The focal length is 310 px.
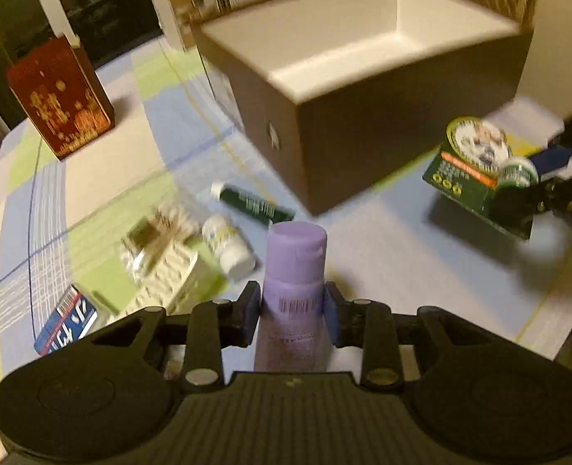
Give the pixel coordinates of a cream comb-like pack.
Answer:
(167, 276)

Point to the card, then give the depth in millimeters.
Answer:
(470, 169), 195 millimeters

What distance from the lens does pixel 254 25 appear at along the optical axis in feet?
1.07

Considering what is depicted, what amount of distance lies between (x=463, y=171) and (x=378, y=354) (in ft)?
0.58

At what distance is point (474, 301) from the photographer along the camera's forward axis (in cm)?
19.9

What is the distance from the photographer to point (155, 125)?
37.4 centimetres

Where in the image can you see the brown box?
(383,144)

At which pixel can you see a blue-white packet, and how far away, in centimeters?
(68, 322), 20.3 centimeters

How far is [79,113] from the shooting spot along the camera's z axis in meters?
0.34

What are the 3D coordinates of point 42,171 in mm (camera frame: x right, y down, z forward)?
(-387, -89, 371)

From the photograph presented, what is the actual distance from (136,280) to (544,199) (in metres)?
0.30

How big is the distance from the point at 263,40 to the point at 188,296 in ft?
1.08

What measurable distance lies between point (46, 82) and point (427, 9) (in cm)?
55.5

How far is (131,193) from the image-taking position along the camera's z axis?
0.31m

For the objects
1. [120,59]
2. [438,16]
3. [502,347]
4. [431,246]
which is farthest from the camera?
[120,59]

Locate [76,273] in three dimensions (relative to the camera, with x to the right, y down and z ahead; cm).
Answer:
(-21.8, 4.6, 26.6)

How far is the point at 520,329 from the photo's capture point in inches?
6.99

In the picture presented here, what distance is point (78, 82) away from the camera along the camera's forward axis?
1.001ft

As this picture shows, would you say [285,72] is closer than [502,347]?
No

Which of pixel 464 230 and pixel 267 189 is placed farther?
pixel 267 189

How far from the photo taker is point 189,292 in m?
0.21

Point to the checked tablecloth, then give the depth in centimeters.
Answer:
[93,181], 33.5 centimeters

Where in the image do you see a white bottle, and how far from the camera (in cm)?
(229, 245), 22.9 cm
